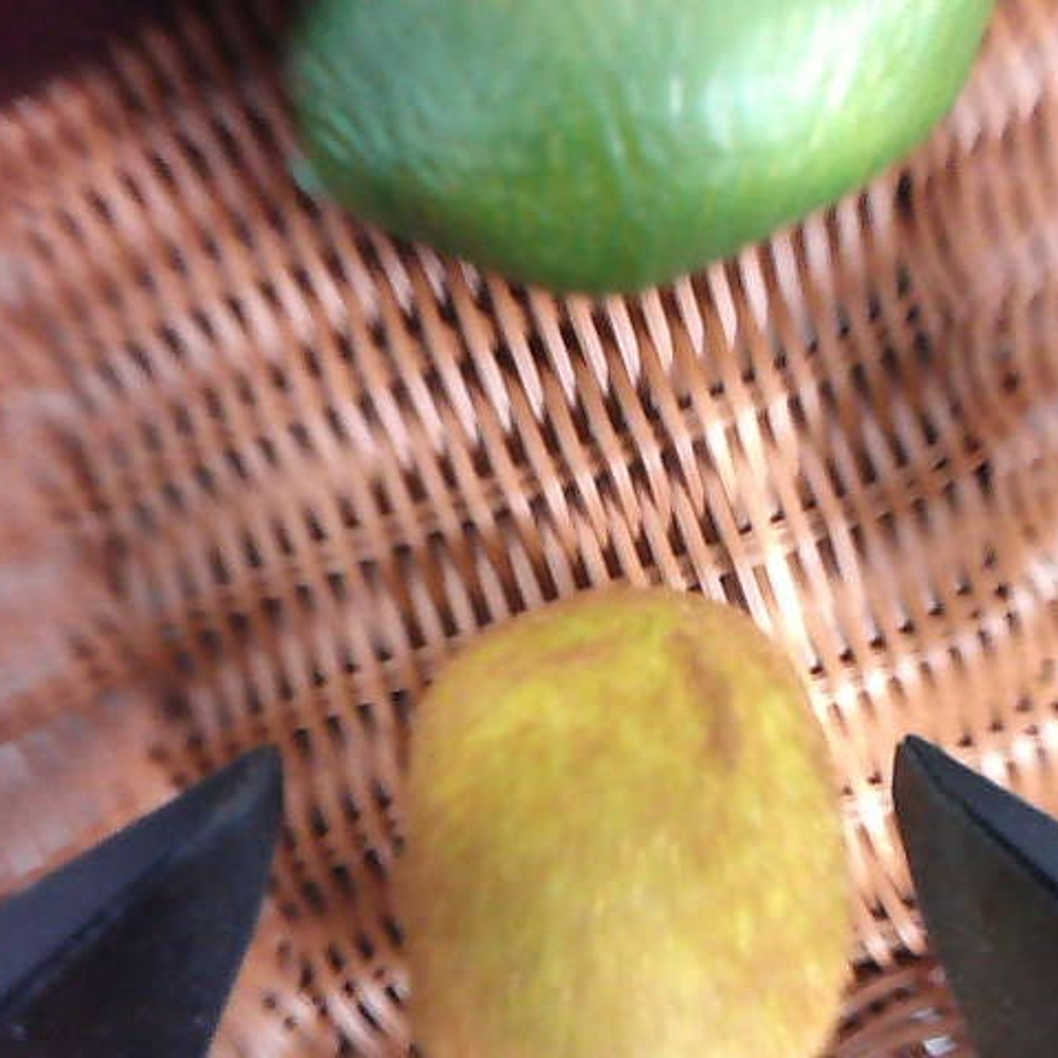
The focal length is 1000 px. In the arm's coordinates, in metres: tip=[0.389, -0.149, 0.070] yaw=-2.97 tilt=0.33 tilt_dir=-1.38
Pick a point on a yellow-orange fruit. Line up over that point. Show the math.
Yellow-orange fruit: pixel (620, 827)
Where the gripper would land: (599, 770)
Offset right in the image ~ 0.003 m
Offset up in the image ~ -0.001 m
Image right, in the arm's axes = (cos(yaw), sin(yaw)) = (cos(-2.97), sin(-2.97)) = (-0.985, -0.171)
Image up, in the arm's axes = (-sin(yaw), cos(yaw)) = (0.171, -0.985)
Move = offset right * image right + offset up * image up = 0.003 * (-0.985, -0.171) + (-0.001) * (0.171, -0.985) = (-0.003, 0.000) m
Target = tip + move = (0.389, -0.149) + (-0.003, 0.000) = (0.386, -0.149) m
Distance to move = sqrt((-0.003)**2 + 0.000**2) = 0.003 m
Lined up to begin with (within 0.02 m)? 0.003 < 0.02, so yes
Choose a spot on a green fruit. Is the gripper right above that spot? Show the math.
Green fruit: pixel (631, 122)
Where the gripper would land: (599, 770)
Offset right in the image ~ 0.004 m
Offset up in the image ~ 0.071 m
Image right, in the arm's axes = (cos(yaw), sin(yaw)) = (cos(-2.97), sin(-2.97)) = (-0.985, -0.171)
Image up, in the arm's axes = (-sin(yaw), cos(yaw)) = (0.171, -0.985)
Move = offset right * image right + offset up * image up = 0.004 * (-0.985, -0.171) + 0.071 * (0.171, -0.985) = (0.008, -0.071) m
Target = tip + move = (0.389, -0.149) + (0.008, -0.071) = (0.397, -0.220) m
Distance to move = sqrt(0.008**2 + (-0.071)**2) = 0.071 m
Lined up (within 0.02 m)? 0.071 >= 0.02, so no
